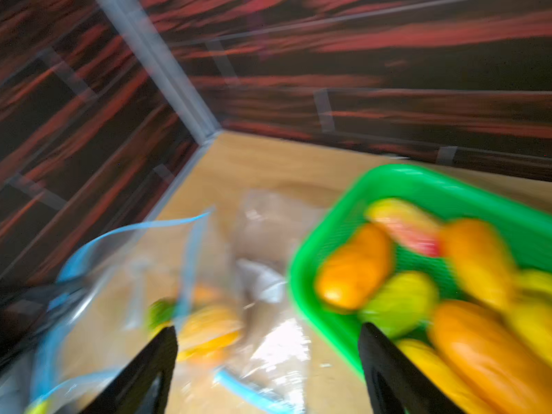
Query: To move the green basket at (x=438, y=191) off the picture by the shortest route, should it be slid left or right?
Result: Right
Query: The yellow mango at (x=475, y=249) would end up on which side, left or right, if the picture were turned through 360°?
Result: Right
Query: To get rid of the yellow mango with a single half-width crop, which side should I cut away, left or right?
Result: Right
